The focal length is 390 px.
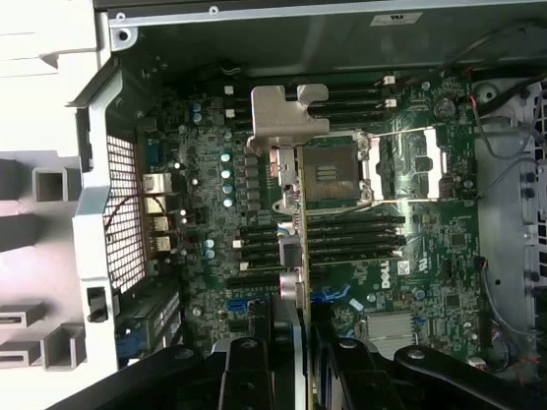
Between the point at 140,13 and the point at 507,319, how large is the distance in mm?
417

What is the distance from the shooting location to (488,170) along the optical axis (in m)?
0.367

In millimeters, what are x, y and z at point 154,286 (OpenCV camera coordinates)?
(-100, 69, 326)

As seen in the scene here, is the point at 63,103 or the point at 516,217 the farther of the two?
the point at 516,217

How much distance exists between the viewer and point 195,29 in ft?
0.727

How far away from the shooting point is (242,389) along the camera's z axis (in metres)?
0.085

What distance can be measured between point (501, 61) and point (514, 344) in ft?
0.882

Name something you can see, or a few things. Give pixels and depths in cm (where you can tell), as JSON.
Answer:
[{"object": "gpu", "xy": [286, 118]}, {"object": "motherboard", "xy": [192, 159], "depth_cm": 35.5}, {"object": "socket", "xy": [335, 167], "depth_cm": 35.8}]

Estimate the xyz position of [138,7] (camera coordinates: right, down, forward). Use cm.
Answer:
(-7.2, -10.5, 20.3)

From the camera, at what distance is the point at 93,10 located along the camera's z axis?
202 millimetres

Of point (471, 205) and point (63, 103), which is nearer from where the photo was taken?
point (63, 103)

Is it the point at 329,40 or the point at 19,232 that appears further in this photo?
the point at 19,232

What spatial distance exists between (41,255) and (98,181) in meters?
0.202

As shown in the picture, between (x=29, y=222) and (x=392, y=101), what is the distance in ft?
1.161

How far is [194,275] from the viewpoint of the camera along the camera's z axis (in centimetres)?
36.1

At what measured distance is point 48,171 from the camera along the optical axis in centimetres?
32.8

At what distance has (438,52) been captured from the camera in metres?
0.321

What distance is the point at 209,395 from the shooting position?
101 mm
